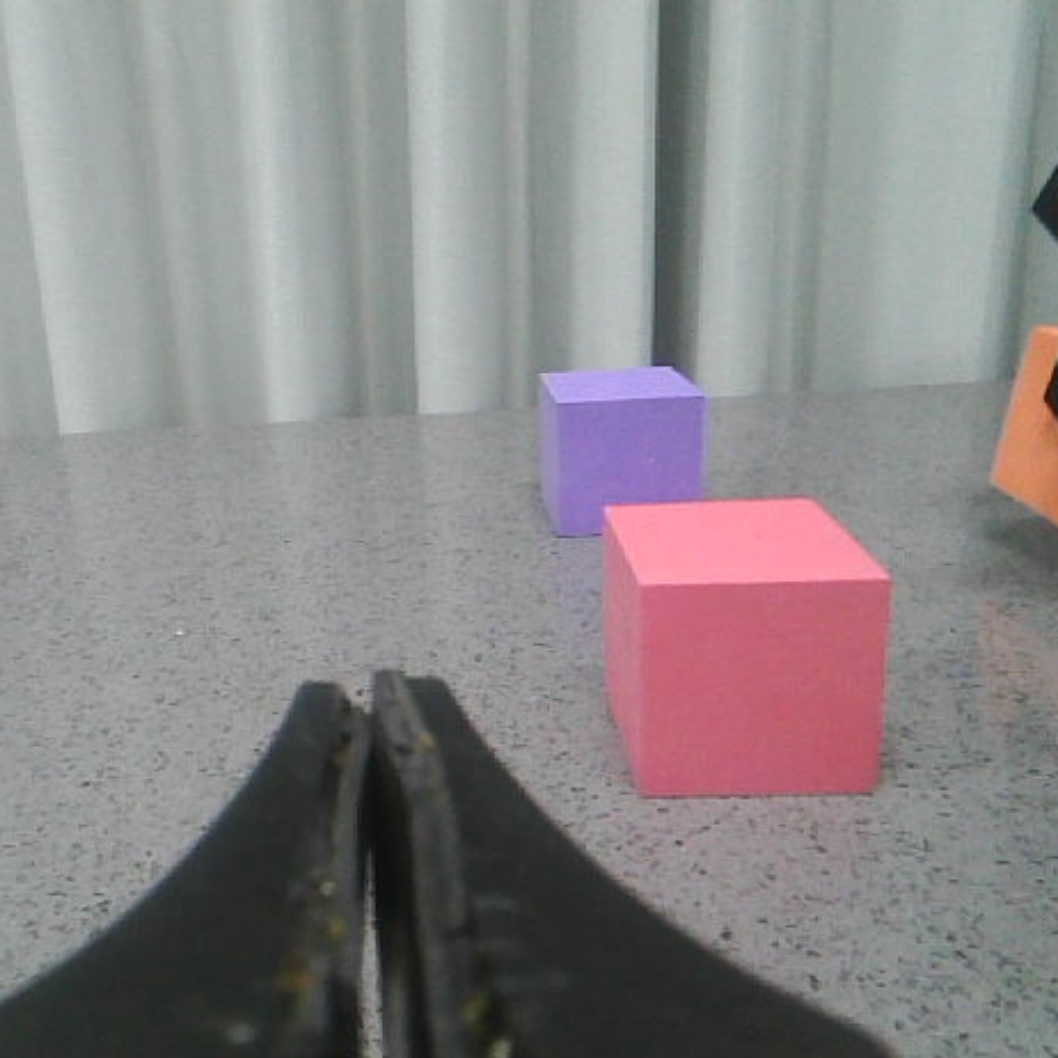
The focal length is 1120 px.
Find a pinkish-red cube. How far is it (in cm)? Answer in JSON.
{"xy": [743, 605], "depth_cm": 27.6}
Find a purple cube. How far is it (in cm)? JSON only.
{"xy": [621, 440], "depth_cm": 47.1}
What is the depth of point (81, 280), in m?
0.696
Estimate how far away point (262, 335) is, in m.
0.712
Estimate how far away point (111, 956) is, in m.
0.069
